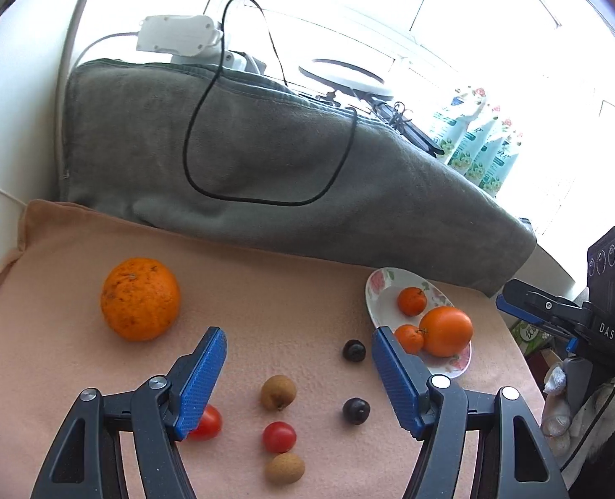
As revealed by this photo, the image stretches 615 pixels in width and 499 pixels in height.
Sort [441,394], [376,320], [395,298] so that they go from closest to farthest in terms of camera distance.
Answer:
[441,394]
[376,320]
[395,298]

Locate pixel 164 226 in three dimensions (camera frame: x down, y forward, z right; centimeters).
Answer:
(-2.9, 26.8, -16.7)

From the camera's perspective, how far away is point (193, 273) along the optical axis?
25.6 cm

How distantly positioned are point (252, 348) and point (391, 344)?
0.518ft

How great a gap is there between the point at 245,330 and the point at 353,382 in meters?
0.116

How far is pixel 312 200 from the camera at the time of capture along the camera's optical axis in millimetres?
250

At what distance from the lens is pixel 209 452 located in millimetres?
131

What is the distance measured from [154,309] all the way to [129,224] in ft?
0.490

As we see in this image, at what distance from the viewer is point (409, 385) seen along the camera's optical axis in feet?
0.232

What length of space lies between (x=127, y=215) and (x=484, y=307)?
63.6 cm

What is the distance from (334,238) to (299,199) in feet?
0.213

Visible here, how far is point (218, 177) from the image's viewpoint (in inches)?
9.76

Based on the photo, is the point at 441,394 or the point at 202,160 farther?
the point at 202,160

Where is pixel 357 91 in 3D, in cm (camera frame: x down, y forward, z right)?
(-31.8, 44.0, 10.2)

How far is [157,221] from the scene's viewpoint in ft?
0.870

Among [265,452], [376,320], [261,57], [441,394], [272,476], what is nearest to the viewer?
[441,394]

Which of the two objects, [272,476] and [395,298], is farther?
[395,298]

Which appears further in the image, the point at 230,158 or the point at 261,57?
the point at 261,57

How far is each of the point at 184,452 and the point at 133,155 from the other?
0.949 ft

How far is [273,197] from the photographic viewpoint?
27.2 centimetres

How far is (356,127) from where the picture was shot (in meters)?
0.253

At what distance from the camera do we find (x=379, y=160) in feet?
0.878

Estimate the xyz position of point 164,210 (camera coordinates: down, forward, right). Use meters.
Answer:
(-0.048, 0.264, -0.164)
